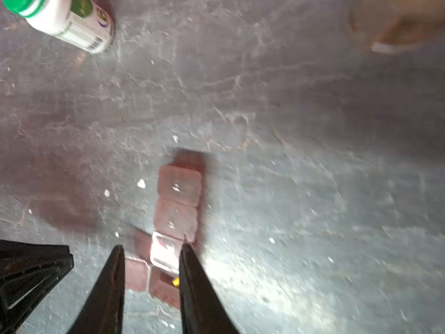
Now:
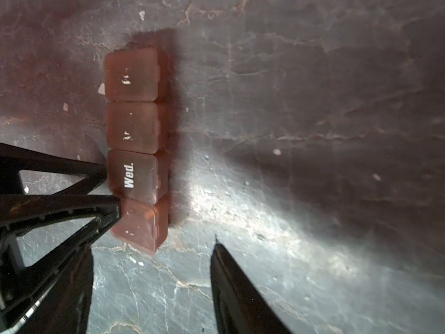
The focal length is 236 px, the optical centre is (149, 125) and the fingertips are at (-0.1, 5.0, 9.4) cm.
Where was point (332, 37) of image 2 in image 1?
[297, 174]
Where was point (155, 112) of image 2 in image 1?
[195, 214]
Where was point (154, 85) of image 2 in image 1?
[197, 197]
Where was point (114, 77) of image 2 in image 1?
[165, 183]
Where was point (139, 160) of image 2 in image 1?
[178, 244]
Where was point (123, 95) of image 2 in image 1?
[172, 197]
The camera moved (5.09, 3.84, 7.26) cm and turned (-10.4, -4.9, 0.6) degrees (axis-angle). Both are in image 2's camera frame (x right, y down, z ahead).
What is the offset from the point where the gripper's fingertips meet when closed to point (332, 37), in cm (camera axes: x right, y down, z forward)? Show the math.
In image 1: (297, 174)
Lens distortion: small, but non-square pixels can throw off triangulation
Estimated depth: about 10.4 cm
Right of the camera: about 8.1 cm
Down from the camera: about -3.7 cm
Offset = (right, down, depth) - fingertips = (8.1, -3.7, 10.4) - (-0.1, 5.0, 9.4) = (8.2, -8.7, 1.0) cm
If I closed now, would that point be between the fingertips? no
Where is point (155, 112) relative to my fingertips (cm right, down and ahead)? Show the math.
In image 1: (195, 214)
Lens distortion: small
Corrected for the turn = (195, 214) rotated by (10.4, 4.9, -0.6) degrees = (214, 168)
Disparity in x = 214 - 155 = 59 px
Pixels from centre = 214 - 149 = 65 px
Depth = (focal length * move right - pixels from centre * move ahead) / disparity = (236 * 5.09 - 65 * 7.26) / 59 = (1201.24 - 471.9) / 59 = 729.34 / 59 = 12.4 cm
Right of the camera = (x - centre x) * depth / focal length = (155 - 149) * 12.4 / 236 = 0.3 cm
Down from the camera = (y - centre y) * depth / focal length = (112 - 125) * 12.4 / 236 = -0.7 cm
Offset = (right, down, depth) - fingertips = (0.3, -0.7, 12.4) - (-0.1, 5.0, 9.4) = (0.4, -5.7, 3.0) cm
If I closed now, would that point be between the fingertips? no
